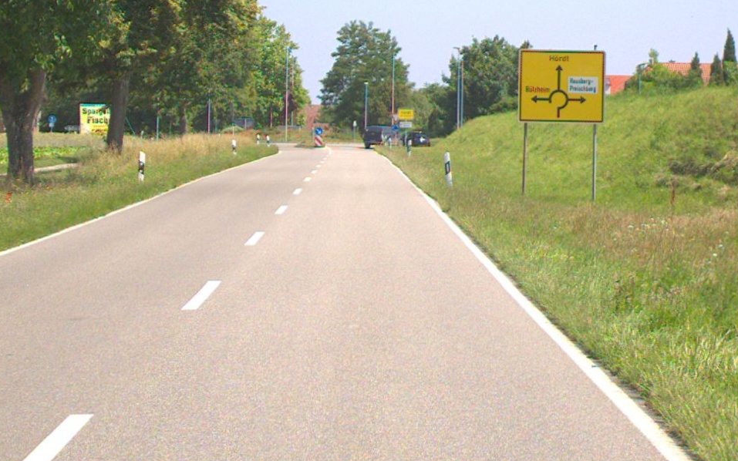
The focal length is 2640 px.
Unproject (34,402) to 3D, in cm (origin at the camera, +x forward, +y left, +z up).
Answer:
(1441, 181, -93)

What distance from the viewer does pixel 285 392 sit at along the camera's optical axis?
15.1 metres

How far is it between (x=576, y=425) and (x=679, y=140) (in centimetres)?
4864

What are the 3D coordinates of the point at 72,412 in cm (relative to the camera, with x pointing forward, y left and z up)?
(1382, 155, -94)

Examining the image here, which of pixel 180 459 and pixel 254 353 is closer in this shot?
pixel 180 459

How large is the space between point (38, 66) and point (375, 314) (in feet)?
127

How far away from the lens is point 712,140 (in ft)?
196

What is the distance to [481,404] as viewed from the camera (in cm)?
1460

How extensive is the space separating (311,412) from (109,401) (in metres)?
1.14

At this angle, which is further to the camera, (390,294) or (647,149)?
(647,149)

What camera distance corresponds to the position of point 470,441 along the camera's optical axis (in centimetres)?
1287

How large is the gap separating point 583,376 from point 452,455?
425 cm

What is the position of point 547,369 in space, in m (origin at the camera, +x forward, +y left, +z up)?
(16.72, -1.13, -0.87)

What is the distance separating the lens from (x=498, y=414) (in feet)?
46.5

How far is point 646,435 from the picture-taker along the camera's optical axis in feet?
43.7

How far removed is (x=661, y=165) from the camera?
199 ft

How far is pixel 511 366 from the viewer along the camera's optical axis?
17.0 metres

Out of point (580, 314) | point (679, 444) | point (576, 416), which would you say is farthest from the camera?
point (580, 314)

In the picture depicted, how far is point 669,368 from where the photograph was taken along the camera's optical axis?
49.8 feet

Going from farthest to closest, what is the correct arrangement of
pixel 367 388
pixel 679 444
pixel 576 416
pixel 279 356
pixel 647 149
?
pixel 647 149 → pixel 279 356 → pixel 367 388 → pixel 576 416 → pixel 679 444

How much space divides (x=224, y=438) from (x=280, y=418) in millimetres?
927

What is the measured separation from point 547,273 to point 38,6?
30770 millimetres

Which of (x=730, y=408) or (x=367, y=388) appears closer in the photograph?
(x=730, y=408)
